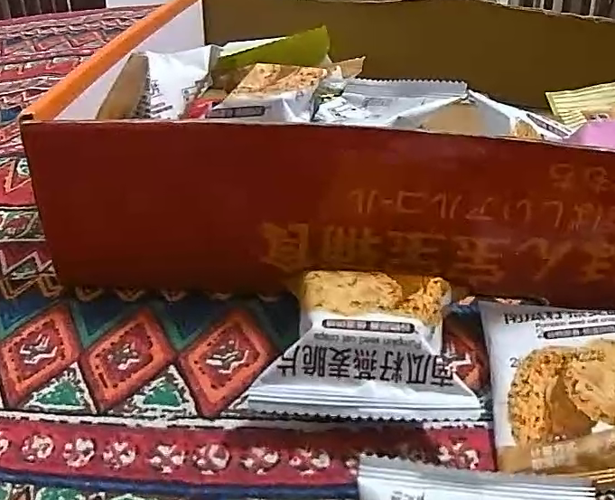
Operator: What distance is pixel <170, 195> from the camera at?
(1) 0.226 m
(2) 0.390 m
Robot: 1
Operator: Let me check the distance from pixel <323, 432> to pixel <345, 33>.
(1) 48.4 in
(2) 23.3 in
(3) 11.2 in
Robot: 3
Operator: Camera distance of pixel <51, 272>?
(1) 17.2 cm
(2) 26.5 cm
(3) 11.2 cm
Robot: 2
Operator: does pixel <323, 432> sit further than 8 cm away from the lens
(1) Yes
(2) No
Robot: 1
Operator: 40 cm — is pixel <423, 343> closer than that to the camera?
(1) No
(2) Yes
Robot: 2
